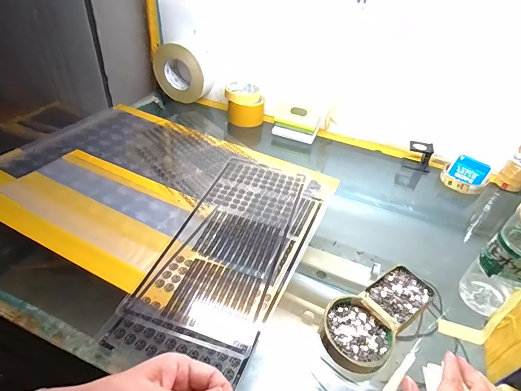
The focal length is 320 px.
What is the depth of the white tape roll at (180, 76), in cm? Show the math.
Edge pixels: (153, 72), (215, 72)
Actual span ≈ 15.5 cm
Span in pixels = 215 − 153 = 62 px
Distance = focal length × actual span ÷ span in pixels = 320 × 15.5 ÷ 62 = 80.0 cm
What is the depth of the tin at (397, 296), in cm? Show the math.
Edge pixels: (381, 321), (424, 280)
Actual span ≈ 7.7 cm
Span in pixels = √((424 − 381)² + (321 − 280)²) = 59 px
Distance = focal length × actual span ÷ span in pixels = 320 × 7.7 ÷ 59 = 41.8 cm
